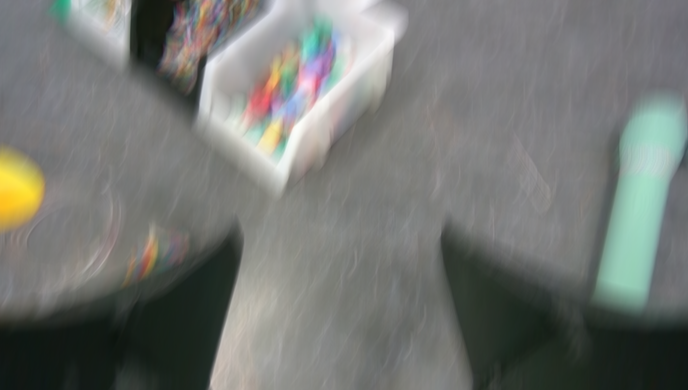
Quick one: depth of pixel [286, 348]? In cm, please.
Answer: Approx. 28.5 centimetres
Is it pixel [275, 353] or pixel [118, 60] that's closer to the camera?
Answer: Pixel [275, 353]
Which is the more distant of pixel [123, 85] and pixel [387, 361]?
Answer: Pixel [123, 85]
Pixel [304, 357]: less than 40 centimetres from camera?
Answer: Yes
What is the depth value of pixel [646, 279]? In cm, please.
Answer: Approx. 26.2 centimetres
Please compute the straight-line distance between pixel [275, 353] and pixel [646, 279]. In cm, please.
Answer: Approx. 29.1 centimetres
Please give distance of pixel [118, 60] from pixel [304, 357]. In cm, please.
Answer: Approx. 41.3 centimetres
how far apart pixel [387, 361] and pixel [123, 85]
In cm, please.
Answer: Approx. 41.6 centimetres
